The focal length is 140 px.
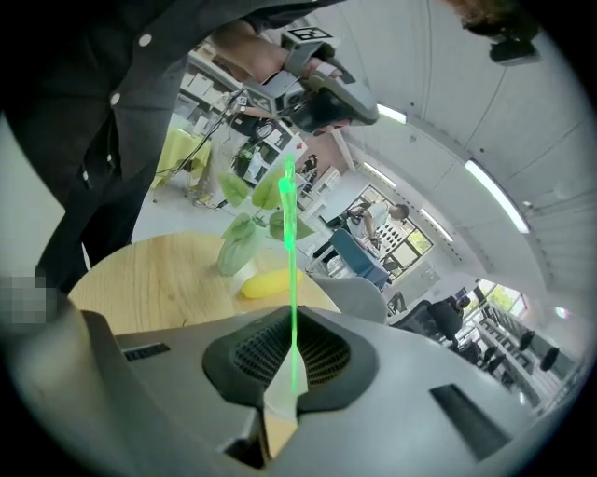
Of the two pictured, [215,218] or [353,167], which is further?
[353,167]

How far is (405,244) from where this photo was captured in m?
4.536

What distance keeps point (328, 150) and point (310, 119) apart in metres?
4.909

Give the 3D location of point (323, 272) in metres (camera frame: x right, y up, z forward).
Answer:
(0.434, -0.624, 2.381)

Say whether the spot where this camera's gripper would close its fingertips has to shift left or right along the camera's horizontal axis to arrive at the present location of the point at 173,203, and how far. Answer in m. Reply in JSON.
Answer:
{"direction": "left", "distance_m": 1.461}

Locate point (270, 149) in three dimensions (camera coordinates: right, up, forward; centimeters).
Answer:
(-58.6, 181.9, 263.2)

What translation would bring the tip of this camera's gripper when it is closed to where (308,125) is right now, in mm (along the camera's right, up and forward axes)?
(22, 220, 72)

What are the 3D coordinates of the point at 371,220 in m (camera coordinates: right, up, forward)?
(0.987, 0.220, 1.761)

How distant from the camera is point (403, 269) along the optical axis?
4465 mm

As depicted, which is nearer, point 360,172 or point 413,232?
point 413,232

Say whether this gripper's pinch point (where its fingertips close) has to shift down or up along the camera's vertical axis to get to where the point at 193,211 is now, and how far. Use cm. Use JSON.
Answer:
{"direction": "up", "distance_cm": 35.0}

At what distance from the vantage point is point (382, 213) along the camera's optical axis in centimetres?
177.8

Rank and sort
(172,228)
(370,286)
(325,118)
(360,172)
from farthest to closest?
(360,172), (172,228), (370,286), (325,118)

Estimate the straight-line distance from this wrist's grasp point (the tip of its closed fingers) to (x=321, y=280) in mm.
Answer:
623

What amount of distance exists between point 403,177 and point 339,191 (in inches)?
111.39

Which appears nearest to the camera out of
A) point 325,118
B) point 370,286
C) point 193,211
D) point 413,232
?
point 325,118

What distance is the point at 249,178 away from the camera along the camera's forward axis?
9.630 feet

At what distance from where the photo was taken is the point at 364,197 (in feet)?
17.454

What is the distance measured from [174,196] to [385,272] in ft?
9.374

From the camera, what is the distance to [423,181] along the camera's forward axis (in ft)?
8.397

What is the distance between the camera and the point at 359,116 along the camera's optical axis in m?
0.147

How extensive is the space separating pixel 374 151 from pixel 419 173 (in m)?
1.504

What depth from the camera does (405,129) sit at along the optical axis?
1.806 metres

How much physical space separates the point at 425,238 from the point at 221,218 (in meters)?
6.158

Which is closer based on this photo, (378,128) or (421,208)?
(378,128)

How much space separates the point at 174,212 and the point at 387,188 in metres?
6.226

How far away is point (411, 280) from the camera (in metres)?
3.943
